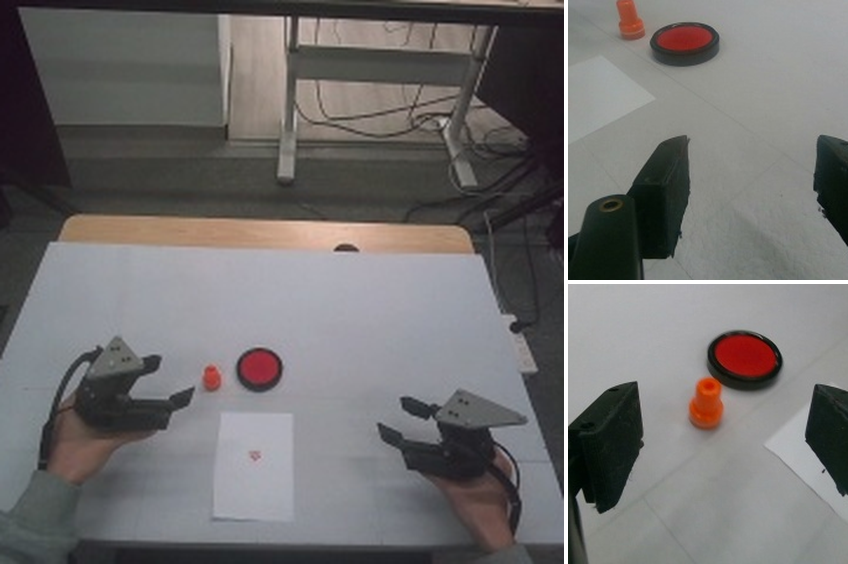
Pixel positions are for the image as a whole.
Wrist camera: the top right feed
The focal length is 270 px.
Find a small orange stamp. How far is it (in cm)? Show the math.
Pixel: (630, 19)
Edge pixels: (620, 19), (640, 17)
Size in the image = sqrt((640 - 620)**2 + (19 - 17)**2) = 20 px
Actual size ~ 2.0 cm
Distance = focal length * actual size / size in the image = 270 * 2.0 / 20 = 27.0 cm
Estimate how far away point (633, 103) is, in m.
0.22
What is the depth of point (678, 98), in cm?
22.1
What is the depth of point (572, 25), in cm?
32.0
